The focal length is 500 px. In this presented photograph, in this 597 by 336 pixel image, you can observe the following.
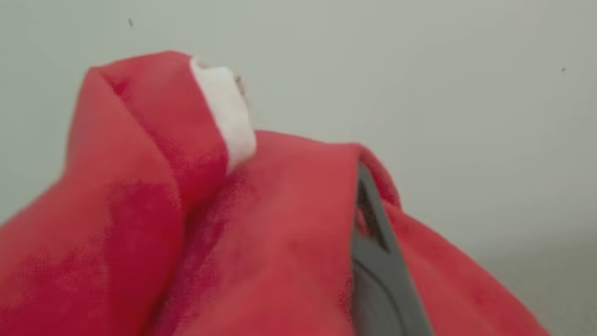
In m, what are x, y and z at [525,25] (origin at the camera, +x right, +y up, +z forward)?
(0.291, 0.184, 0.595)

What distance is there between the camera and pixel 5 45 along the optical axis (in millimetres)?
506

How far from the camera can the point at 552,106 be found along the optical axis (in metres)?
0.64

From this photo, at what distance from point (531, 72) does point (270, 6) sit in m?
0.35

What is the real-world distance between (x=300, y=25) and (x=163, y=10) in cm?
14.8

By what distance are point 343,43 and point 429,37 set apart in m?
0.11

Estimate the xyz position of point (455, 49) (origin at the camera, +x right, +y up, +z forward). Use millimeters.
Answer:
(195, 149, 590)

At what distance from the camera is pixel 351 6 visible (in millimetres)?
552

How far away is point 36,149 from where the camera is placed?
1.793 feet

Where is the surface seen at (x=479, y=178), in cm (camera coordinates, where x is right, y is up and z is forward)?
(25.0, -1.4, 66.0)

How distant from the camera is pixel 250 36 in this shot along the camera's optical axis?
546 mm

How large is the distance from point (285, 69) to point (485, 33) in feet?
0.85

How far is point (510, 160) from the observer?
65.9 cm

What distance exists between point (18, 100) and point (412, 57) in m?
0.44

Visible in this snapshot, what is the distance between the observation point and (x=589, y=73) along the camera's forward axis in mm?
634

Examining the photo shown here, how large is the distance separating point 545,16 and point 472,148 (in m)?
0.20

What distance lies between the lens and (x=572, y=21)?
604 mm

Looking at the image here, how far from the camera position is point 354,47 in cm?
56.9
